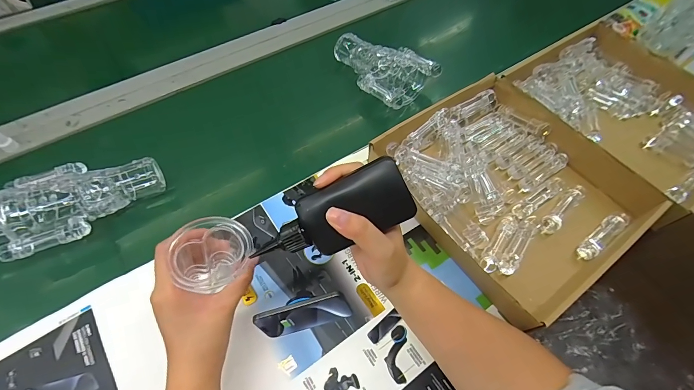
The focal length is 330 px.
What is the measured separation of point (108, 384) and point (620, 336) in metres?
0.928

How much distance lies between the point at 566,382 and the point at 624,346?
0.564m

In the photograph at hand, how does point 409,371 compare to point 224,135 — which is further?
point 224,135

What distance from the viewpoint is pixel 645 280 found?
2.420 feet

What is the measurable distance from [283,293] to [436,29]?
1115 mm

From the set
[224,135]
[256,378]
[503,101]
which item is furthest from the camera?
[224,135]

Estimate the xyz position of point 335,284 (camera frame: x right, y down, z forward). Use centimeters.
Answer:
(-1.5, 11.4, 41.9)

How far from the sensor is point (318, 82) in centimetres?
67.4

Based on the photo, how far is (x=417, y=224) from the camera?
46.3 centimetres

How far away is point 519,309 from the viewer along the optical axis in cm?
36.0

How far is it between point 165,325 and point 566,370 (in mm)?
385

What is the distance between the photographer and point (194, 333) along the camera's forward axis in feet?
0.915

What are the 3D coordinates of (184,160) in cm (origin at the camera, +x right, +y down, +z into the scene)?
(-32.9, -7.1, 66.1)

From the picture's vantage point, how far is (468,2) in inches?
43.33

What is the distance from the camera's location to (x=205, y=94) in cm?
64.0

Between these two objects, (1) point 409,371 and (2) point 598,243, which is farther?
(2) point 598,243

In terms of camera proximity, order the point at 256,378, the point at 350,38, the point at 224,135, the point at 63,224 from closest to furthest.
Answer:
the point at 256,378, the point at 63,224, the point at 350,38, the point at 224,135

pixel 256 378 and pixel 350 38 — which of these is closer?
pixel 256 378

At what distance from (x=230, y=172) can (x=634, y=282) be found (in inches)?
37.66

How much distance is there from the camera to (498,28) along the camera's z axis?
1.079 metres

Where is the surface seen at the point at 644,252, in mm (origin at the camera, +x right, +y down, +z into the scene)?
(652, 125, 715)

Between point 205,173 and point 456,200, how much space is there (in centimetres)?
51.2

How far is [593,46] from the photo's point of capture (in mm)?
634
